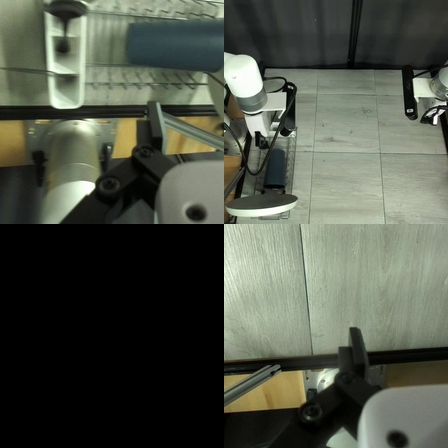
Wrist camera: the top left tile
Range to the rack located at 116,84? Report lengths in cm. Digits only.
42.9
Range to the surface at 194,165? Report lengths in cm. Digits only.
7.7
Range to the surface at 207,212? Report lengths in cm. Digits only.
6.3
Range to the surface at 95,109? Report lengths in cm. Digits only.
46.7
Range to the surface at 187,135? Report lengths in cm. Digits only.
44.1
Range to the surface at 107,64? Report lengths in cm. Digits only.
41.5
